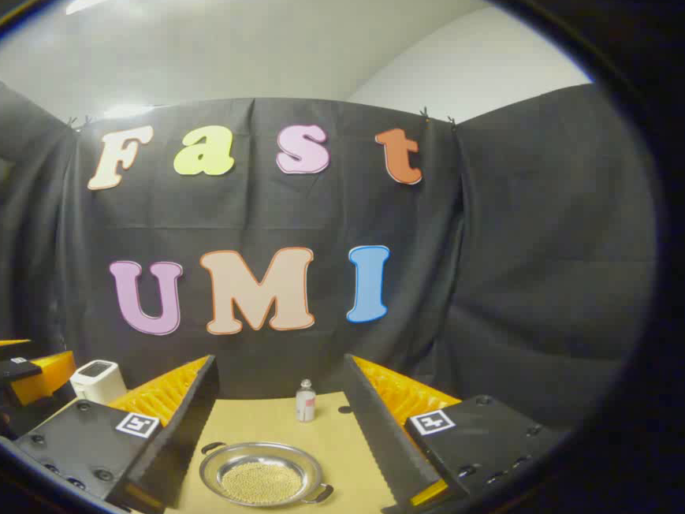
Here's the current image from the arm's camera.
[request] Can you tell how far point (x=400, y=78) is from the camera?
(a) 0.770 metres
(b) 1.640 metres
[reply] b
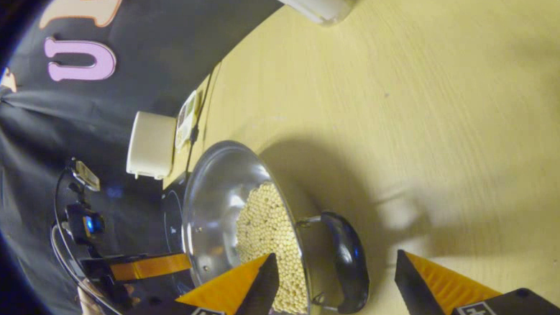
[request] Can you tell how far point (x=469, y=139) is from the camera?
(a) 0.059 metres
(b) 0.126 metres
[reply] b
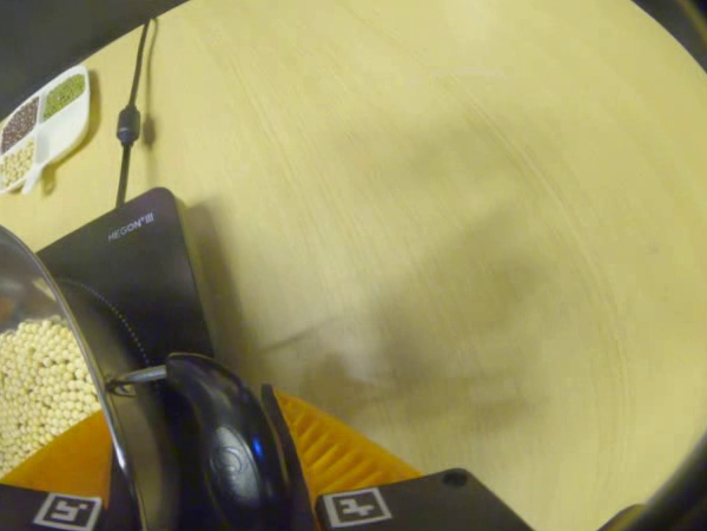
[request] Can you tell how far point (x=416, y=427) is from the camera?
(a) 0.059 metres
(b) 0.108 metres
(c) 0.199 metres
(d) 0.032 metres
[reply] c
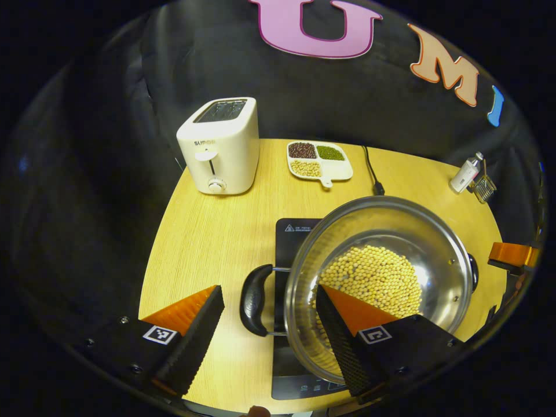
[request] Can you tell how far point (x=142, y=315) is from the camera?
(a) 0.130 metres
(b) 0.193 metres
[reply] b
